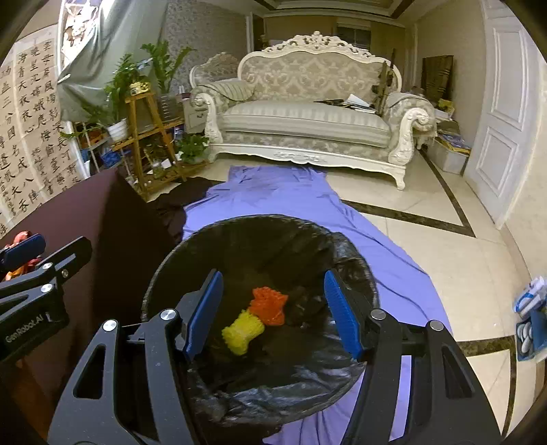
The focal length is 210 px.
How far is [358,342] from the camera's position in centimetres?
6.2

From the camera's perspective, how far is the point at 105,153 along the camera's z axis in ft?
3.863

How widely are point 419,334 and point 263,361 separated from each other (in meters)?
0.260

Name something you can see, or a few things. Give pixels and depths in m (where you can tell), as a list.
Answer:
- orange foam net (268, 305)
- yellow foam net (243, 330)
- blue box (530, 318)
- black liner (260, 219): 0.308 m

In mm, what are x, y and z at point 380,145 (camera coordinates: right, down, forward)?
(712, -508, 1228)

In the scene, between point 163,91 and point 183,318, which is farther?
point 163,91

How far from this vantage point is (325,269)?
0.277 meters

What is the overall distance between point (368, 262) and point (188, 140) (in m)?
1.515

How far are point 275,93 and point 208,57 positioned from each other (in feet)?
6.653

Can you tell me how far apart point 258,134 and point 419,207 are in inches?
50.32

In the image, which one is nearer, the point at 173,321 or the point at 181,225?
the point at 173,321

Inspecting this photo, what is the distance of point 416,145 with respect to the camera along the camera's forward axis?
2.019m

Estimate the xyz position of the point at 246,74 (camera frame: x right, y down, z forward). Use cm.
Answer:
(-28.6, -150.8, 177.8)

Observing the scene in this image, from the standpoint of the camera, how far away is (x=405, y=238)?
100.0 cm

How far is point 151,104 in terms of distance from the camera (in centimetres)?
108.4

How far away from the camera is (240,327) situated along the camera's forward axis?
310 millimetres

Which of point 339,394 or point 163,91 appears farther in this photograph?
point 163,91

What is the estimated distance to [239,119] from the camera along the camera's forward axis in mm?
1425
